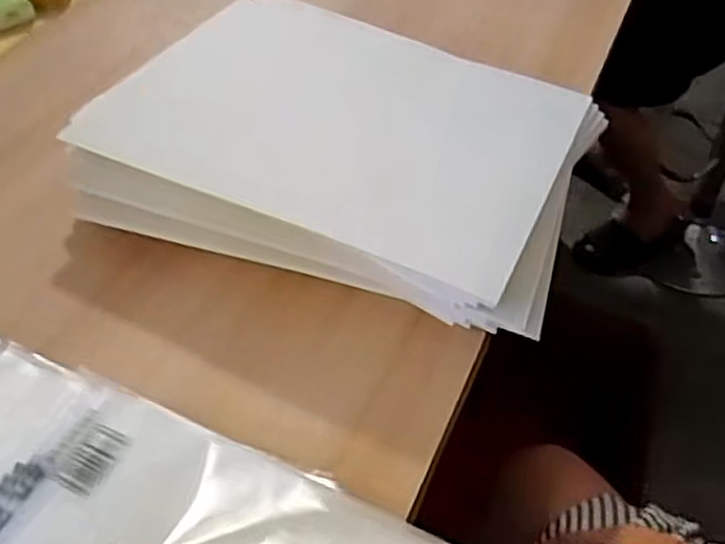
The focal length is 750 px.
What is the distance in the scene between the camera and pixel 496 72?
757 mm

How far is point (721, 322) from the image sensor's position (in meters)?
1.803

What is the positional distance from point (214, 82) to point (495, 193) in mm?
320

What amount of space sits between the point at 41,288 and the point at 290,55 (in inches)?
12.63

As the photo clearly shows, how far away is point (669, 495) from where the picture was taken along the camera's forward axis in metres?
1.593

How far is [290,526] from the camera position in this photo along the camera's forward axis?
478 mm

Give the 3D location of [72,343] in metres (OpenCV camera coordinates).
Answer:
(-0.235, 0.055, 0.639)

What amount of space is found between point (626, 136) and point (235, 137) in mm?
1279

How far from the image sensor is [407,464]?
560 millimetres

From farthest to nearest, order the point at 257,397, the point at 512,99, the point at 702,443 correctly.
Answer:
the point at 702,443
the point at 512,99
the point at 257,397

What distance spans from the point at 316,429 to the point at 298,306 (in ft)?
0.355

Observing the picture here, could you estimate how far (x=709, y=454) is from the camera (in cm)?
164.7

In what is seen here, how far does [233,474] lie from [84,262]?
0.265 meters

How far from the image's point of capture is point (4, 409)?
22.79 inches

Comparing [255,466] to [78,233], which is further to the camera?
[78,233]

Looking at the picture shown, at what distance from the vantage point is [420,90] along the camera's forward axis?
773mm

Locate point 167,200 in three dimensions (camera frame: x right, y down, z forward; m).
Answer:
(-0.165, -0.062, 0.646)

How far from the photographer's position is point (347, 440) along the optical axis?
1.897 ft

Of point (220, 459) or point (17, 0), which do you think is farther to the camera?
point (17, 0)

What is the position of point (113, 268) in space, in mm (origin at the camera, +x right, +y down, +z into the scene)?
(-215, -5, 670)

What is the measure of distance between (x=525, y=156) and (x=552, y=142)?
3.3cm

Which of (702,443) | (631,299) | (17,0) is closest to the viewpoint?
(17,0)

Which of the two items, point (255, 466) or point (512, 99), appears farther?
point (512, 99)
